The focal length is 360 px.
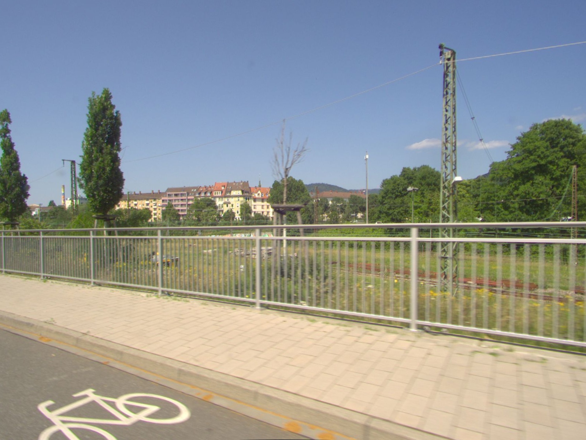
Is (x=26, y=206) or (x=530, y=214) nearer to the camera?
(x=26, y=206)

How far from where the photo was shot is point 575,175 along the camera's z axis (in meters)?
66.5

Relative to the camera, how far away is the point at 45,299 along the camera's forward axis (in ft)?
22.6

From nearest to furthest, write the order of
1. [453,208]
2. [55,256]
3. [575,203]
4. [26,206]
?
[55,256], [26,206], [453,208], [575,203]

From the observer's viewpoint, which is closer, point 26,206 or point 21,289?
point 21,289

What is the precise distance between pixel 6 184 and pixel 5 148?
1467 millimetres

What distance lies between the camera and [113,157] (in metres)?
11.3

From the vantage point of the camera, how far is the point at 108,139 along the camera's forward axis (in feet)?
37.7

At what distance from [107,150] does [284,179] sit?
6824 millimetres

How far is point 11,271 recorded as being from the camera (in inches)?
444

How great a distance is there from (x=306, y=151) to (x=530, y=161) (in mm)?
75802

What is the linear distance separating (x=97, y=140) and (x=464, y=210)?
262 feet

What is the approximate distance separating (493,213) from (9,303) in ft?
268

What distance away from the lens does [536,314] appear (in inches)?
1223

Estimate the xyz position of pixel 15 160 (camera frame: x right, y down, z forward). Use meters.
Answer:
(-11.76, -2.41, 14.97)

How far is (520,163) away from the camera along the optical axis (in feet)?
227

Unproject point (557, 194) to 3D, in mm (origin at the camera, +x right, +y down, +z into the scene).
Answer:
(52617, -4905, 73224)

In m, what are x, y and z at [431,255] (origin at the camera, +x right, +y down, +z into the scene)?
(1.69, 0.42, 4.44)

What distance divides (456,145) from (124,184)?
50.4 feet

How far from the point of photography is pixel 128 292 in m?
7.32

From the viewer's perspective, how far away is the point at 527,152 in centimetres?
7014

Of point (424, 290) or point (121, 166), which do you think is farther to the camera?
point (424, 290)

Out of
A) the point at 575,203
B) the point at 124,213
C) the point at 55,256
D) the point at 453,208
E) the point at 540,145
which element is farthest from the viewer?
the point at 540,145
